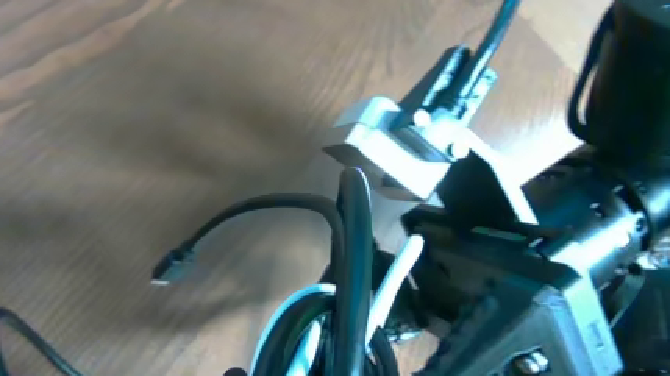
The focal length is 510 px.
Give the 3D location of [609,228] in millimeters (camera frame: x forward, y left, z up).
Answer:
(200, -105, -16)

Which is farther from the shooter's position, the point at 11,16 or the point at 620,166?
the point at 11,16

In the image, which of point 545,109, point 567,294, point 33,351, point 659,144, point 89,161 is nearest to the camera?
point 567,294

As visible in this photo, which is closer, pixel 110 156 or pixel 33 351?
pixel 33 351

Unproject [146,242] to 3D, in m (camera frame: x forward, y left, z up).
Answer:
(0.307, 0.118, -0.034)

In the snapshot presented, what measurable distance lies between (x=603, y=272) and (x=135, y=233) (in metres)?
0.25

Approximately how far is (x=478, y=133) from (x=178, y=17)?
34.4cm

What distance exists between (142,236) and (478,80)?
0.22 metres

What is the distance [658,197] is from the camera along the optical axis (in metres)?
0.21

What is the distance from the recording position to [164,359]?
281 mm

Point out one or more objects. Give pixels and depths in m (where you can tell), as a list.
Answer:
- small plug (167, 270): 0.305 m
- cables (353, 253)
- white cable (399, 278)

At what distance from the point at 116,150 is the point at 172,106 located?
59mm

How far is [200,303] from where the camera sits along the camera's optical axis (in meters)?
0.31

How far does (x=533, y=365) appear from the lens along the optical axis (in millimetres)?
151

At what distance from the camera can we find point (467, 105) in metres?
0.19

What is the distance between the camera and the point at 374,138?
0.18m

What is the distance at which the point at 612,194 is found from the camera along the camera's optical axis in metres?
0.21

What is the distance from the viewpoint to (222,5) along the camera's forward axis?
44.2 centimetres
